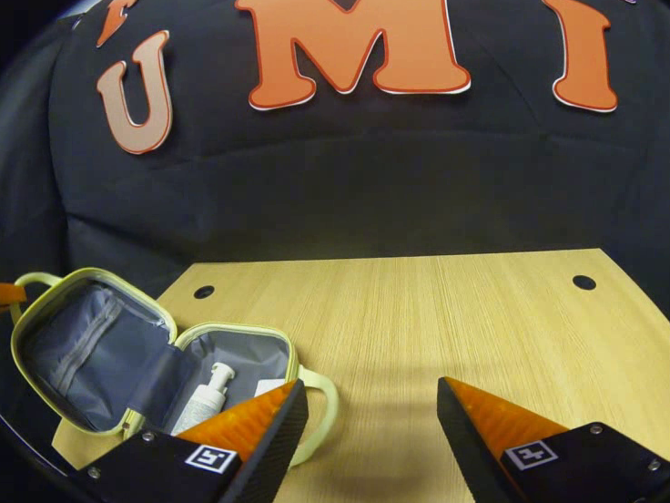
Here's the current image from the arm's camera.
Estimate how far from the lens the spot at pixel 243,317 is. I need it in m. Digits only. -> 0.517
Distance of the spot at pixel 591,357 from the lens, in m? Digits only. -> 0.273
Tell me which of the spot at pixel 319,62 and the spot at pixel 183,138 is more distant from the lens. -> spot at pixel 183,138
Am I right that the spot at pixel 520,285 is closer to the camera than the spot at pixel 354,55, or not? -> Nope
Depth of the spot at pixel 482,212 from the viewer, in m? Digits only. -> 0.482
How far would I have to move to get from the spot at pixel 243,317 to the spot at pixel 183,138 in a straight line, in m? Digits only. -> 0.410
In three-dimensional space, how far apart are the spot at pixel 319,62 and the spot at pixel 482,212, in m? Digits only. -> 0.406
